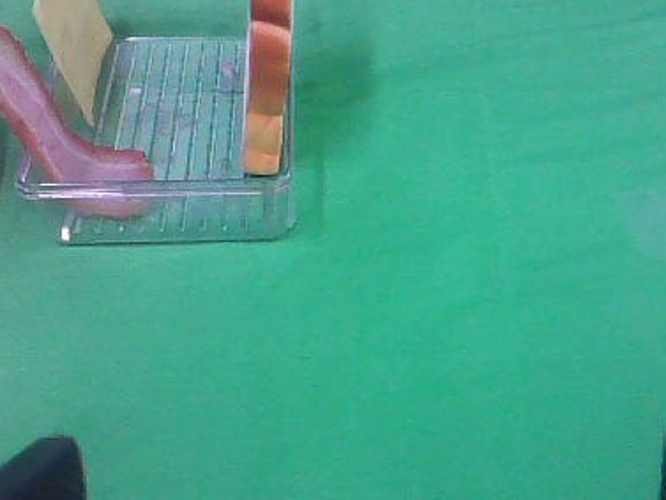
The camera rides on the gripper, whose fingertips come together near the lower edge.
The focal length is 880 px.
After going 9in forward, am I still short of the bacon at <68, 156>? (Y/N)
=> Y.
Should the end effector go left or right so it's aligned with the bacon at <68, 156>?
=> Compared with the jaws, the bacon at <68, 156> is off to the left.
